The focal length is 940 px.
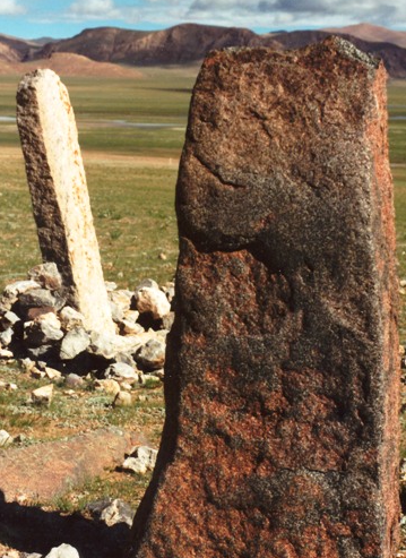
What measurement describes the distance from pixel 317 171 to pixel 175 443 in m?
1.94

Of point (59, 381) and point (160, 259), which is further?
point (160, 259)

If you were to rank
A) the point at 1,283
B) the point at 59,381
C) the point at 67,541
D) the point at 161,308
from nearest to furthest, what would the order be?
1. the point at 67,541
2. the point at 59,381
3. the point at 161,308
4. the point at 1,283

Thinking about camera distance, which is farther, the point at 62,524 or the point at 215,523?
the point at 62,524

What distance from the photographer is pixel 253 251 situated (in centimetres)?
585

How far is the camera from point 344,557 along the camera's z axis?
5.85 meters

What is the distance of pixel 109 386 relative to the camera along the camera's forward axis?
11.2m

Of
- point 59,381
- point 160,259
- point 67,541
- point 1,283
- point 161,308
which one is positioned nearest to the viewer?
point 67,541

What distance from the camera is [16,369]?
11.9 m

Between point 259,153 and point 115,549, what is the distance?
3082 millimetres

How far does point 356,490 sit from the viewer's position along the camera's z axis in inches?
228

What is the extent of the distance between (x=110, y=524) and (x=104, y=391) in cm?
398

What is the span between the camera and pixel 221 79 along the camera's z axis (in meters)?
5.85

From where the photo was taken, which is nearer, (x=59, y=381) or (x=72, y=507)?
(x=72, y=507)

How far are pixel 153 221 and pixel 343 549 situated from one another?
2151 cm

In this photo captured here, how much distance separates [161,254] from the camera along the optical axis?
832 inches

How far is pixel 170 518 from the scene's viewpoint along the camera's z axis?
609cm

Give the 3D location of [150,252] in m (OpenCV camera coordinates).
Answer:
(-1.18, -0.59, 21.48)

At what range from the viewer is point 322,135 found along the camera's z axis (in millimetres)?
5618

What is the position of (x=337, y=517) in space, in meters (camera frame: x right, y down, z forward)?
(0.82, 1.46, 5.82)

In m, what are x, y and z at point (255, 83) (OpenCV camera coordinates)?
(0.32, -1.21, 5.79)

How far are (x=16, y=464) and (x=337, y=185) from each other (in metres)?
3.82

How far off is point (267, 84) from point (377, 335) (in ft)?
5.46
